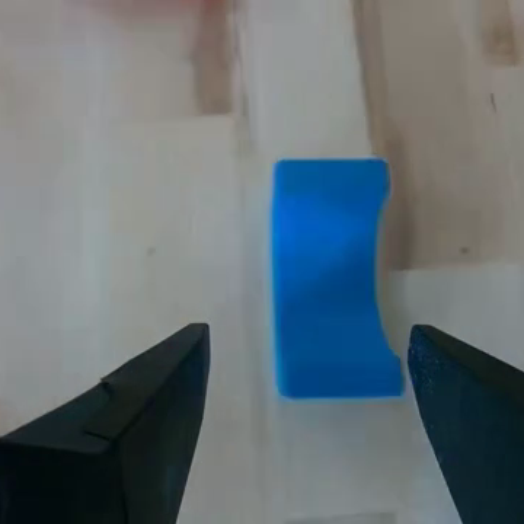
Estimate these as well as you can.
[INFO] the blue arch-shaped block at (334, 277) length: 64 millimeters
